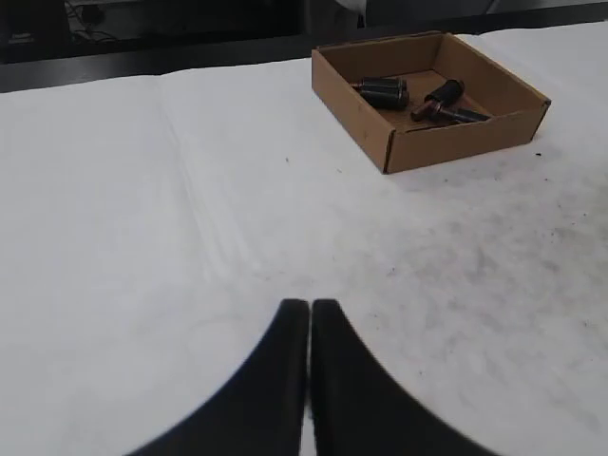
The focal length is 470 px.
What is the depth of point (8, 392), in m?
0.221
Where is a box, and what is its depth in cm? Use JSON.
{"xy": [397, 142], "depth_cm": 34.4}
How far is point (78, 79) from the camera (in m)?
0.455
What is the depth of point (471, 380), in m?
0.237
